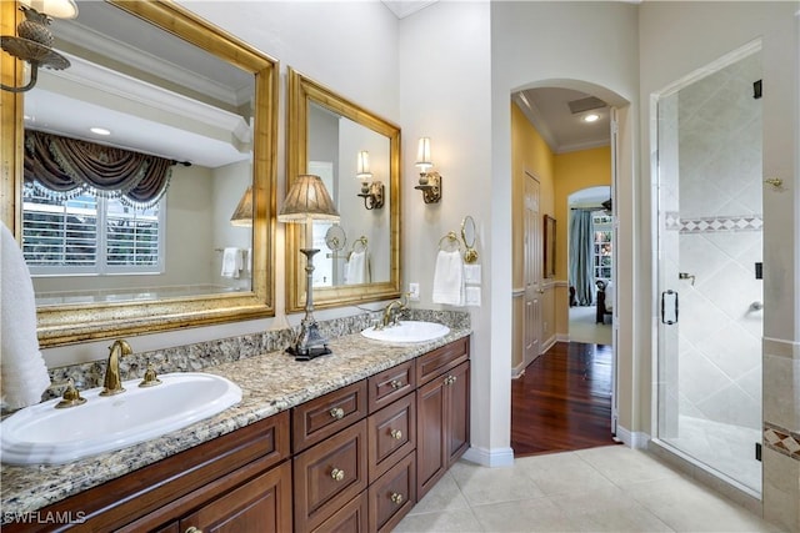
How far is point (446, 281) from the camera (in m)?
2.373
